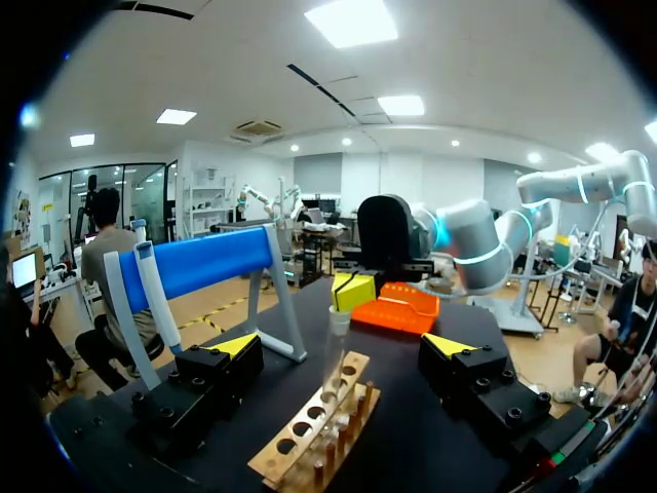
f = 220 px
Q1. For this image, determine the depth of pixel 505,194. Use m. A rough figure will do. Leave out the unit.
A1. 3.9

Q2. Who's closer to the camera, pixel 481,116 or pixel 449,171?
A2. pixel 481,116

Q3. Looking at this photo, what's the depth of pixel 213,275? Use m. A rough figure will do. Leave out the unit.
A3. 0.3

